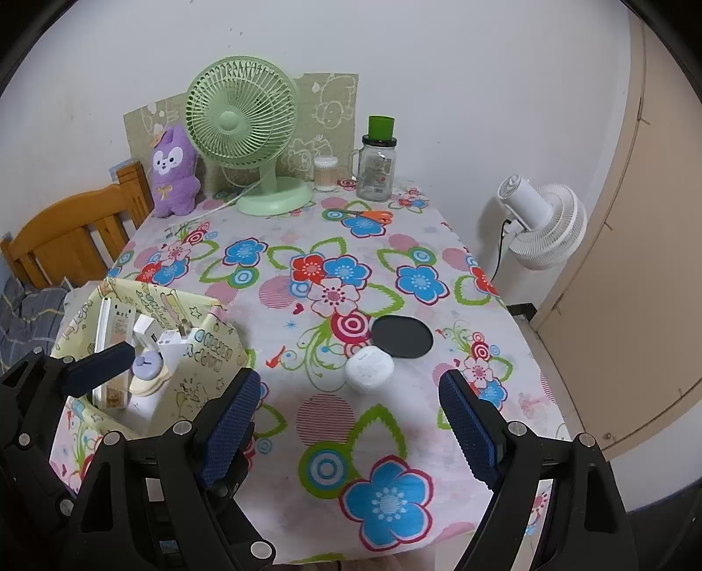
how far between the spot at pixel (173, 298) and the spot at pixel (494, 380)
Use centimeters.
37.0 cm
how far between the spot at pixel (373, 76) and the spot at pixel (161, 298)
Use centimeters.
63.0 cm
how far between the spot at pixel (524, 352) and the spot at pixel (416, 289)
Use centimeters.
18.4 cm
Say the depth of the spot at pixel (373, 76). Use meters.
0.471 m
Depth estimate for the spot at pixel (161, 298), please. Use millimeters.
235 mm
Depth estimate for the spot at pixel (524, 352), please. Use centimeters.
31.1 cm
